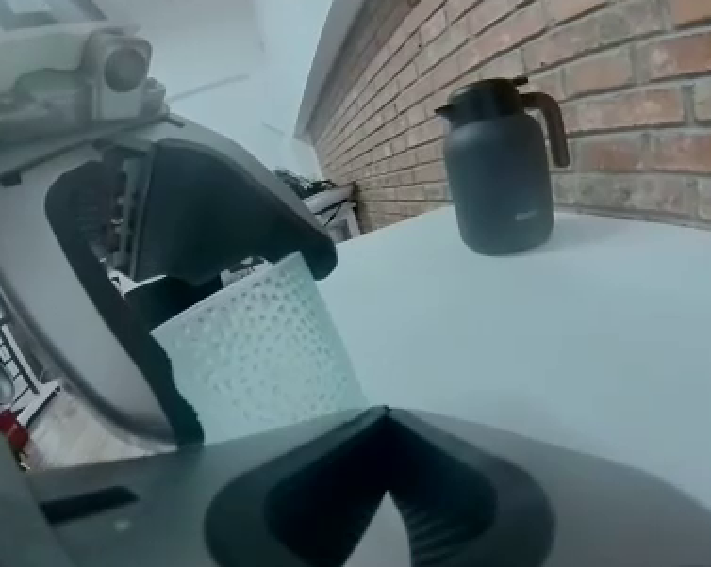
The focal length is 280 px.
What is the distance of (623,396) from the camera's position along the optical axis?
11.2 cm

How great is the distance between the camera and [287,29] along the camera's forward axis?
112.2 centimetres

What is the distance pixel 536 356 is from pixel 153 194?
0.243m

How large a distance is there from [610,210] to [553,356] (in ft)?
1.108

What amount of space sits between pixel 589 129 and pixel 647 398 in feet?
1.327

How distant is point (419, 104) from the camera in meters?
0.699

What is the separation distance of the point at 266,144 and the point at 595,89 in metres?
2.484

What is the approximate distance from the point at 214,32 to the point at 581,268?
3.097 meters

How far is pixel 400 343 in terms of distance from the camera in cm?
24.9

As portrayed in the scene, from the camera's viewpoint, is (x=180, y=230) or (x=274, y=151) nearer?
(x=180, y=230)

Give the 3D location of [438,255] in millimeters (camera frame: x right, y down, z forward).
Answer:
(125, -43, 417)

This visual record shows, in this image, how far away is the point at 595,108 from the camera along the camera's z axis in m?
0.280

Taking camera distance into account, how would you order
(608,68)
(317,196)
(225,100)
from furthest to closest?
(225,100) > (317,196) > (608,68)

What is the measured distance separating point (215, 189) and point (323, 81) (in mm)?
1503

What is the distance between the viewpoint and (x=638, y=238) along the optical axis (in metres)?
0.245

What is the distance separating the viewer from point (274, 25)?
1349 mm

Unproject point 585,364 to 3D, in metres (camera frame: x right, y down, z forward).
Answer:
(0.146, 0.054, 0.145)

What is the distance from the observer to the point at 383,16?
646 millimetres

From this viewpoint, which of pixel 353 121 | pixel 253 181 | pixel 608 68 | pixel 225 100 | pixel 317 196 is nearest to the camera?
pixel 253 181

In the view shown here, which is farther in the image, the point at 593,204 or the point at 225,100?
the point at 225,100

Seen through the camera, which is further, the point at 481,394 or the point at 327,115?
the point at 327,115

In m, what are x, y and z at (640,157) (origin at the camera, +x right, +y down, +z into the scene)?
(0.372, -0.169, 0.247)

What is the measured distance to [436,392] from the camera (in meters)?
0.182
